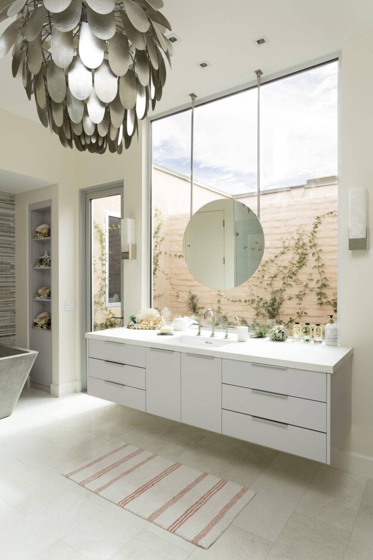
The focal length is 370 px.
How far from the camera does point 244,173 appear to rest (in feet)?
10.4

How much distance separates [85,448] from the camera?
2.85 meters

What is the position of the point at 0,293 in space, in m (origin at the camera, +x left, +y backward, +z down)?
(2.25, -4.44, 0.17)

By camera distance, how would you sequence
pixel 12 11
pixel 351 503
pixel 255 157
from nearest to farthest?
pixel 12 11, pixel 351 503, pixel 255 157

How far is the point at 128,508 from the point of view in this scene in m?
2.11

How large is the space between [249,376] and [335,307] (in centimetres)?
92

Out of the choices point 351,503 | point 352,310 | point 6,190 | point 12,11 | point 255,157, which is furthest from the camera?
point 6,190

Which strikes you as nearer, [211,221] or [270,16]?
[270,16]

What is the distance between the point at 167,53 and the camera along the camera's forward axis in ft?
5.19

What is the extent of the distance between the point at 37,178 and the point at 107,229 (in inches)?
35.4

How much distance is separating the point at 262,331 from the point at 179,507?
141 cm

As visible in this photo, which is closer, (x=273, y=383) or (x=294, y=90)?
(x=273, y=383)

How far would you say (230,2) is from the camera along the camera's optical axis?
2.18 metres

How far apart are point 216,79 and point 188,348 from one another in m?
2.24

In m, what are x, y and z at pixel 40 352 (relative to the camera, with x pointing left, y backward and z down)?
(1.73, -4.32, 0.85)

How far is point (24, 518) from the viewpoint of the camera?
2.04 m

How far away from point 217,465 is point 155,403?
63 centimetres

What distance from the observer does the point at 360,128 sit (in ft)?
8.25

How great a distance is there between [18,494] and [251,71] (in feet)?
11.4

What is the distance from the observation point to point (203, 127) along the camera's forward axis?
3434 mm

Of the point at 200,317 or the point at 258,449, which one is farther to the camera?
the point at 200,317

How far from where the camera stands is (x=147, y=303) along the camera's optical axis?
12.3 feet

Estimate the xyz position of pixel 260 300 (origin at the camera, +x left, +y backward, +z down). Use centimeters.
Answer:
(-62, -305, 17)
